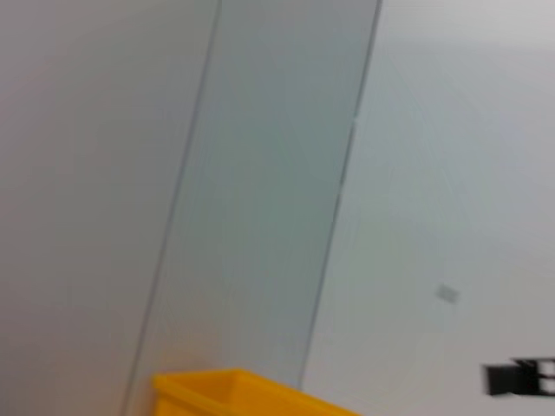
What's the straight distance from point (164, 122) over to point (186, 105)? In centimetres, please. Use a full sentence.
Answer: Between point (164, 122) and point (186, 105), the distance is 3.5cm.
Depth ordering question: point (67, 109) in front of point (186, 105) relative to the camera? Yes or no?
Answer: yes
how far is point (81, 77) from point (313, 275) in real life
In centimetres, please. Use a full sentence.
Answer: As the crow flies, point (313, 275) to point (81, 77) is 50.8cm.
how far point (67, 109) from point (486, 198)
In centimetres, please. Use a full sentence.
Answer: Measured in 3D, the distance from point (67, 109) to point (486, 198) is 59.2cm.
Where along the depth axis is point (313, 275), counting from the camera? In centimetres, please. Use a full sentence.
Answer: The photo places point (313, 275) at a depth of 82.9cm.
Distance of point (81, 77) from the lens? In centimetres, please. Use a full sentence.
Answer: Point (81, 77) is at a depth of 41.7cm.
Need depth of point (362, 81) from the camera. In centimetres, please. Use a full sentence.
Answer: The estimated depth of point (362, 81) from the camera is 88.1cm.
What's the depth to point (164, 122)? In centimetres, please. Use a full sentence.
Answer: The camera's distance to point (164, 122) comes out to 50.2cm.
